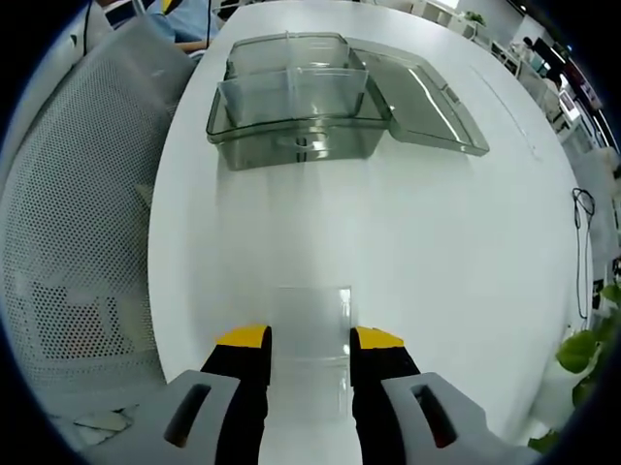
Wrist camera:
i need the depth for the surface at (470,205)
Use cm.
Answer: ~14.3 cm
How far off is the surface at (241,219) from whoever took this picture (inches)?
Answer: ~5.3 in
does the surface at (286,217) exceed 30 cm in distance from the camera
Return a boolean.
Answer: false
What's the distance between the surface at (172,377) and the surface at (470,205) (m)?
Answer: ~0.289 m
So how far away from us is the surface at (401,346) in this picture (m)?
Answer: ~0.075 m
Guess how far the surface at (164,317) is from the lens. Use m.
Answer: ~0.115 m
